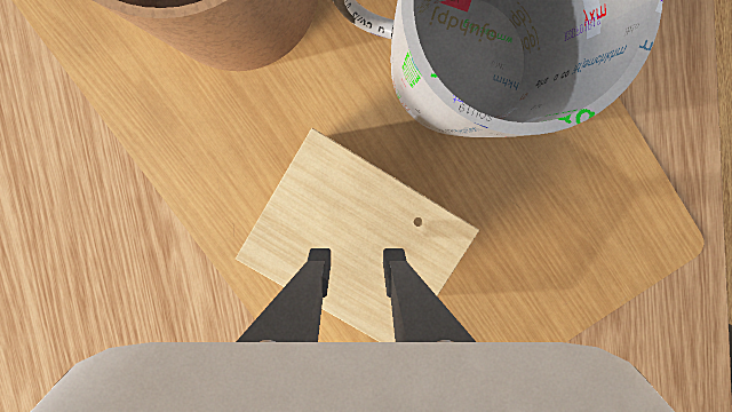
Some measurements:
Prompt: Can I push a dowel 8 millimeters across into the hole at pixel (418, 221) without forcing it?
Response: no

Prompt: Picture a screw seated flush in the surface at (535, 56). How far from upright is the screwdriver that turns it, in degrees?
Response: 86

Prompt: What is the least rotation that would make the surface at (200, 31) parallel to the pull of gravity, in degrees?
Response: 0

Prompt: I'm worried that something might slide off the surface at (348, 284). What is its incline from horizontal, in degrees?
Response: 0

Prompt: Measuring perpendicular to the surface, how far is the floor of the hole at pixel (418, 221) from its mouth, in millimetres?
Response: 3

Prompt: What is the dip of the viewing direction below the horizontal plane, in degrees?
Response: 83

